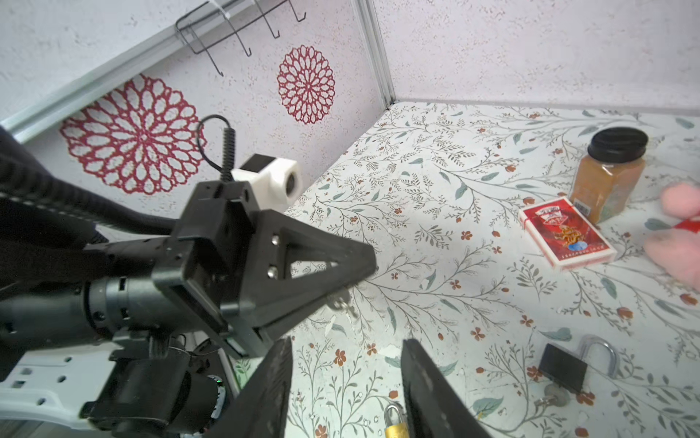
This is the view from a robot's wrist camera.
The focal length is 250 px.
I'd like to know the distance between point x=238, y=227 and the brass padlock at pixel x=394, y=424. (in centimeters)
Roughly 26.8 centimetres

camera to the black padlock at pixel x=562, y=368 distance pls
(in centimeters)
Roughly 23.8 centimetres

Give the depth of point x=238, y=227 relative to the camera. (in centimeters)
Roughly 14.3 centimetres

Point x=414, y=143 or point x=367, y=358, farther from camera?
Point x=414, y=143

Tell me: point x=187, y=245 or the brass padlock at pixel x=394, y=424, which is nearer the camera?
Point x=187, y=245

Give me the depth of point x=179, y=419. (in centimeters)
Roughly 28.7 centimetres

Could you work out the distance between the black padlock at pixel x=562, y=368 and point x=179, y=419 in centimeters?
Roughly 41.8 centimetres

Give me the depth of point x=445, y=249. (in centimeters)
Roughly 37.6 centimetres

